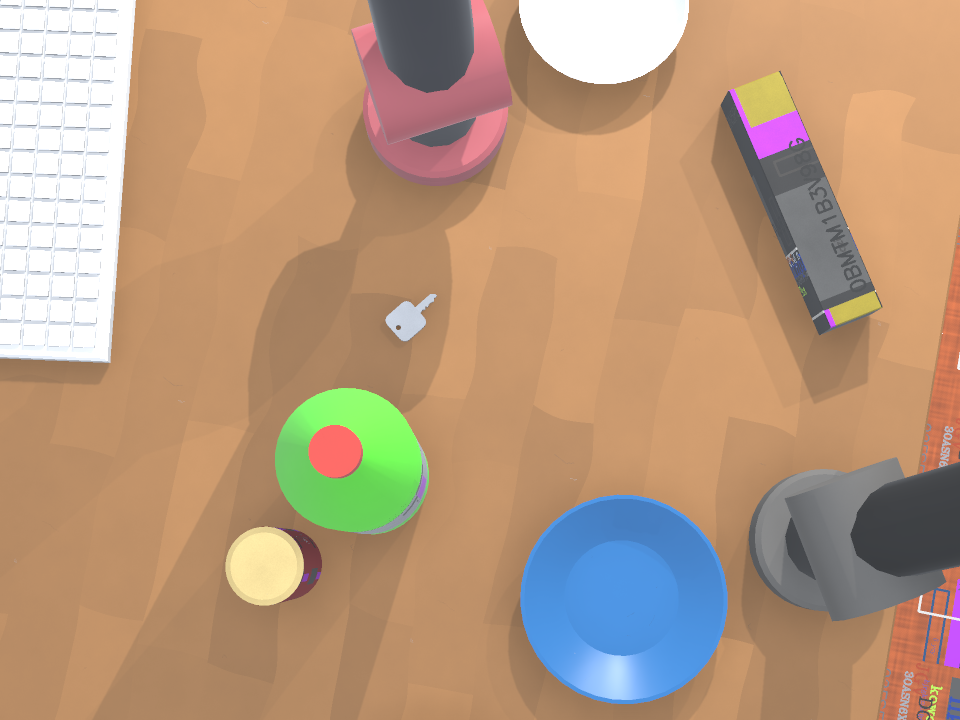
Please report the distance between the lens and the can @ (272, 565). (Unit: meters) Answer in JSON.
Answer: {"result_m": 1.07}
Please report the distance between the lens and the key @ (408, 318). (Unit: meters) Answer in JSON.
Answer: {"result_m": 1.22}
Please report the distance between the lens and the plate @ (623, 599). (Unit: meters) Answer in JSON.
Answer: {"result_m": 1.19}
